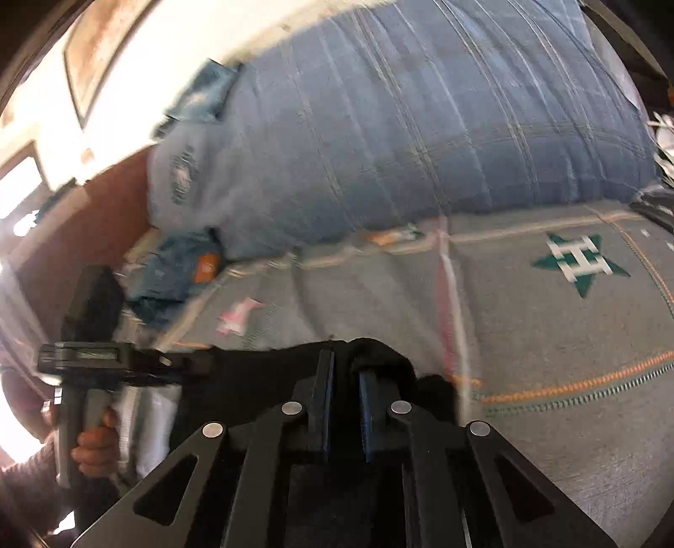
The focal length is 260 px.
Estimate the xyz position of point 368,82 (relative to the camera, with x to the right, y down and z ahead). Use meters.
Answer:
(0.040, -0.332, 0.317)

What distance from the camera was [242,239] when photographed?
52.7cm

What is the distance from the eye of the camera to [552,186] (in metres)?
0.277

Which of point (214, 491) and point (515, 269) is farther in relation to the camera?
point (515, 269)

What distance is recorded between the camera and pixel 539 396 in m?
0.118

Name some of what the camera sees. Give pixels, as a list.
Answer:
- green star (581, 261)
- pants (261, 374)

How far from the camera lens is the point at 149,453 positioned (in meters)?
0.210

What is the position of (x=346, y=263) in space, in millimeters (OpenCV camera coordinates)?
(4, -35, 337)

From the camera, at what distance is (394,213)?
404mm

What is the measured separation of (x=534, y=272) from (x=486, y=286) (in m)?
0.052

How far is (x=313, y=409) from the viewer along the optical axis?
0.079 m

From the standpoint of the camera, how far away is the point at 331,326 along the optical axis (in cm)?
24.9

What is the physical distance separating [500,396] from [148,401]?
0.425m

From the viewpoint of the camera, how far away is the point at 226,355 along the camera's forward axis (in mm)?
215

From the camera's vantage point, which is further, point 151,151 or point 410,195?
point 151,151

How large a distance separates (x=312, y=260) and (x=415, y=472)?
357 millimetres

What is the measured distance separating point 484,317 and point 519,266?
7.3cm

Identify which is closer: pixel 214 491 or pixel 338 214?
pixel 214 491
